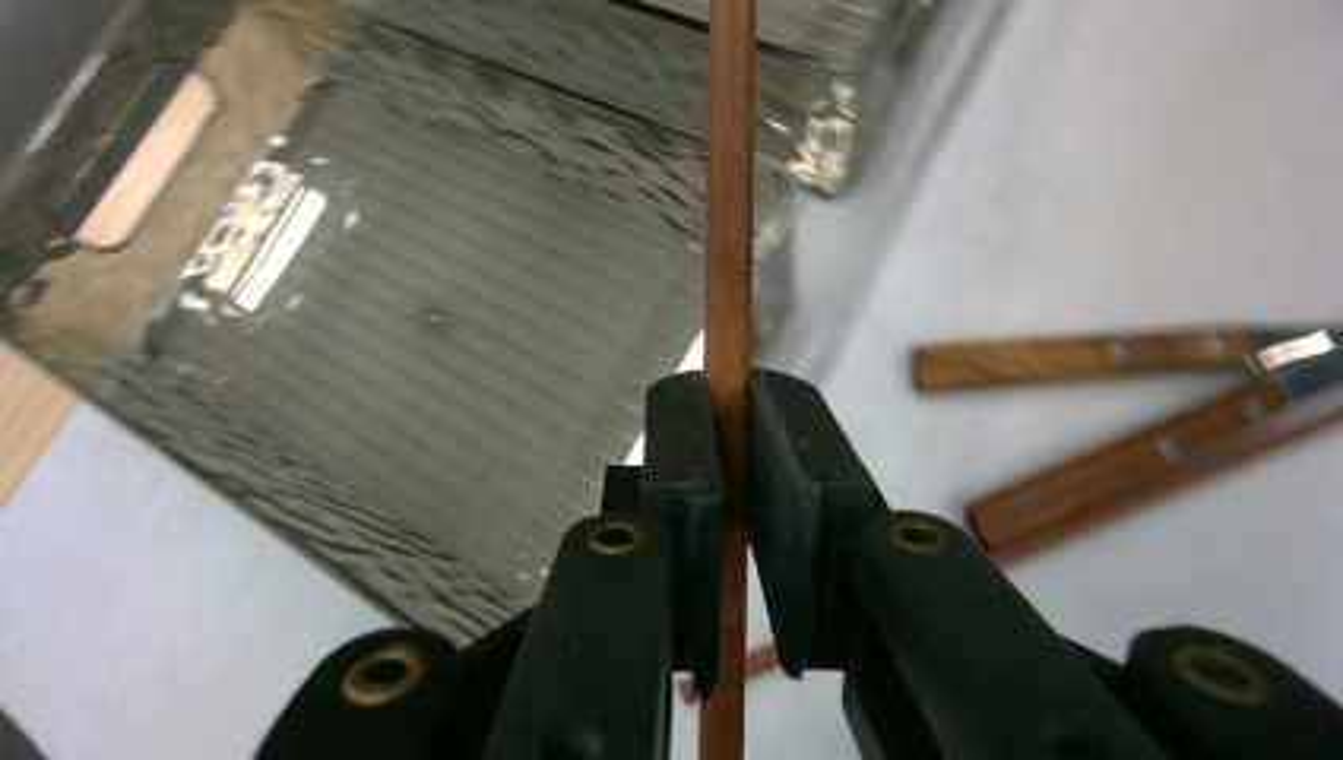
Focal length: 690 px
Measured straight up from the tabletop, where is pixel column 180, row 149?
Its height is 1.2 inches.
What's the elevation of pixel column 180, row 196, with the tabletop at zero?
It's 0.8 inches up.
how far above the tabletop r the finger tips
The tips are 5.2 inches up.
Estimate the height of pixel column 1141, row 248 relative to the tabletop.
It's 0.0 inches up.
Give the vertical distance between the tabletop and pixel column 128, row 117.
It's 2.1 inches up.
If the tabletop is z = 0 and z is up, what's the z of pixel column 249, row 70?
It's 1.1 inches up.
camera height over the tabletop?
It's 9.6 inches up.
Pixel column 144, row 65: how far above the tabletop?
Its height is 2.4 inches.
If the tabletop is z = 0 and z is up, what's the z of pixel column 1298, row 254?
It's 0.0 inches up.
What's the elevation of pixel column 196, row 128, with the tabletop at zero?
It's 1.2 inches up.
